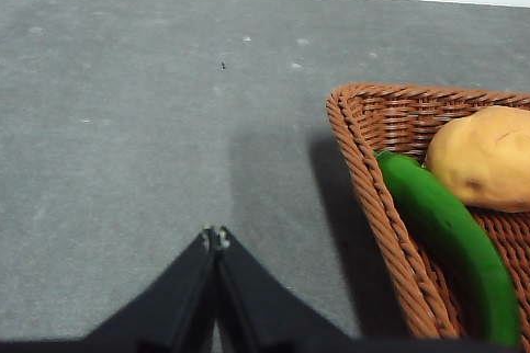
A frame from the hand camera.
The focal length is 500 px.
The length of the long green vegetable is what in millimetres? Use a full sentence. The longest side of the long green vegetable is approximately 124mm.
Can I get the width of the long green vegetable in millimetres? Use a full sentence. The physical width of the long green vegetable comes out to 29mm.
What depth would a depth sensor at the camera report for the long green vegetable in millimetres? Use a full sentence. From where the picture was taken, the long green vegetable is about 266mm away.
